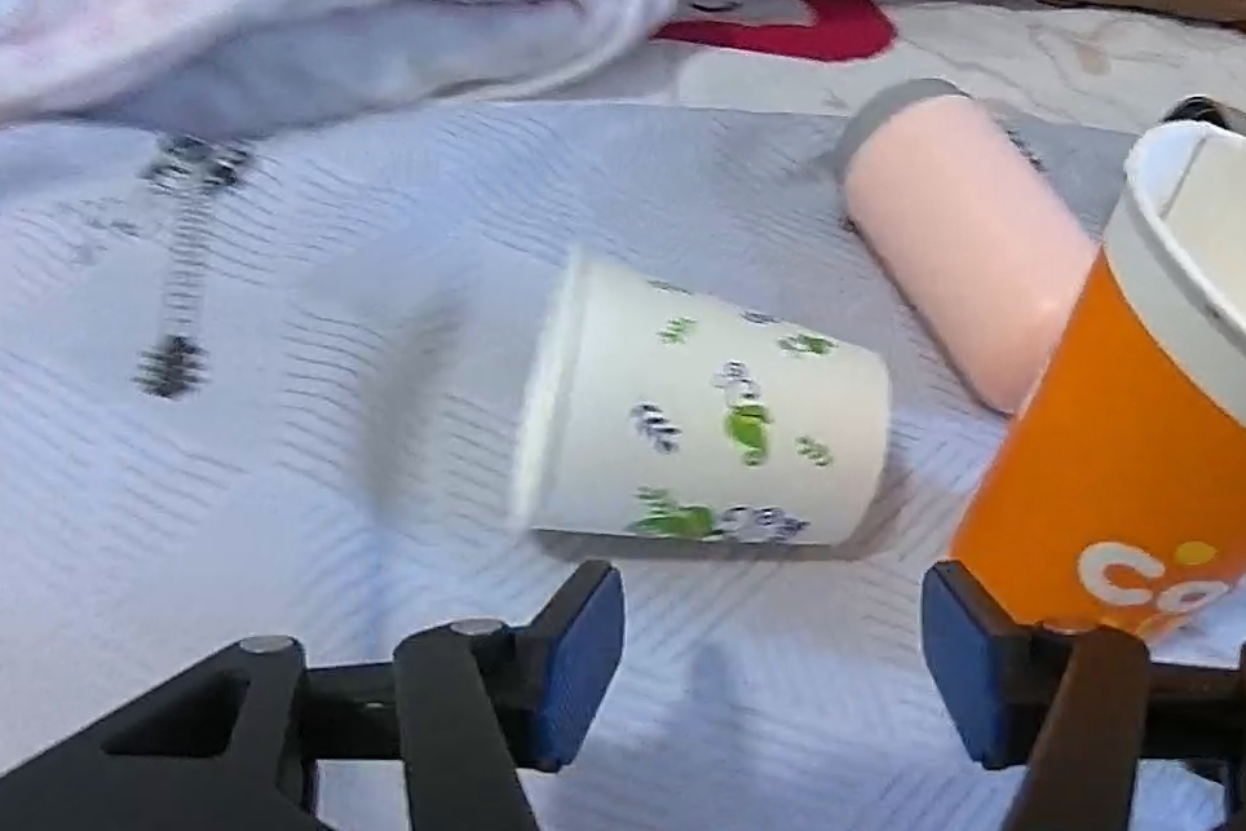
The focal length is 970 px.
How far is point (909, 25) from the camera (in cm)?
52.9
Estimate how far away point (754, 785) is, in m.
0.21
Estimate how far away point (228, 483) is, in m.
0.21
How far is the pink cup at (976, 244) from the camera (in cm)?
32.0
